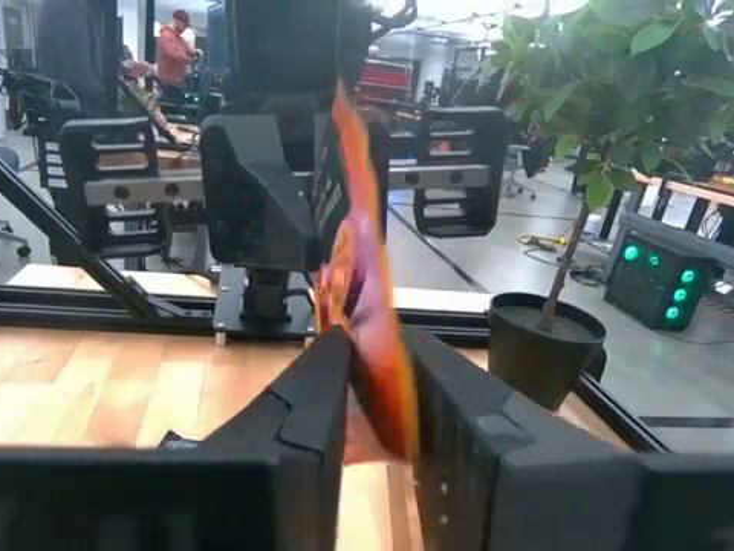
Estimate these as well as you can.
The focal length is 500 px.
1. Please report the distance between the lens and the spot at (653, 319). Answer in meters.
~3.093 metres
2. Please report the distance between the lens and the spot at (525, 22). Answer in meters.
~0.493 metres
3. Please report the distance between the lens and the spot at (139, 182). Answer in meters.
~0.194 metres
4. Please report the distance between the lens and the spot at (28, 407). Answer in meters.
~0.415 metres
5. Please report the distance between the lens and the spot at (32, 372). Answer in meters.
~0.461 metres
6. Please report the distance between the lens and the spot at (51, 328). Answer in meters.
~0.539 metres
